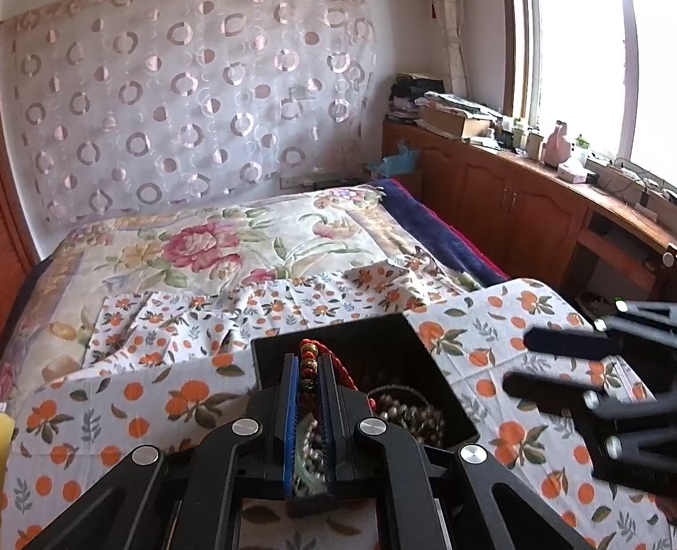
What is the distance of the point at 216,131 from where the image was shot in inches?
66.73

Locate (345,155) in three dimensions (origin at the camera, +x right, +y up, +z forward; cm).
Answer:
(5.5, 80.7, 208.1)

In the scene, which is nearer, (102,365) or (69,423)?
(69,423)

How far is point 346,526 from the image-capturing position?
0.557 feet

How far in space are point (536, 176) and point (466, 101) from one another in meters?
0.706

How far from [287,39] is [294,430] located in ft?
6.785

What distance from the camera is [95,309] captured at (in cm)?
67.5

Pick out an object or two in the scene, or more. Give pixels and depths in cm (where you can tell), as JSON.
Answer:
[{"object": "floral quilt", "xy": [214, 247], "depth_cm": 99.2}, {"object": "red cord bracelet", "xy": [309, 352]}, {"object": "orange-print cloth", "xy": [125, 399], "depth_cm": 23.4}, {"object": "black open box", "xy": [419, 352], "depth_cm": 24.2}, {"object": "wooden cabinet", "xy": [546, 210], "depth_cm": 116.5}]

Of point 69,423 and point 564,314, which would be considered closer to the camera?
point 69,423

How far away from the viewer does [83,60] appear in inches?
42.25

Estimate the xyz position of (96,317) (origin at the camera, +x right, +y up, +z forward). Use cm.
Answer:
(-61.4, -10.7, 65.4)

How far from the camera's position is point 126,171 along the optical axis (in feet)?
5.100

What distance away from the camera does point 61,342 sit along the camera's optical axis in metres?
0.526

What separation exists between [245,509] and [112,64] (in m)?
2.053

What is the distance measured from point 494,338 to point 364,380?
0.162 m

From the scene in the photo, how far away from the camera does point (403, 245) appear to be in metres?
1.029

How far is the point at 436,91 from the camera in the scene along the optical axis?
1827 mm

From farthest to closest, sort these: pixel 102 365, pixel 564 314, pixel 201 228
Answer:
pixel 201 228, pixel 102 365, pixel 564 314
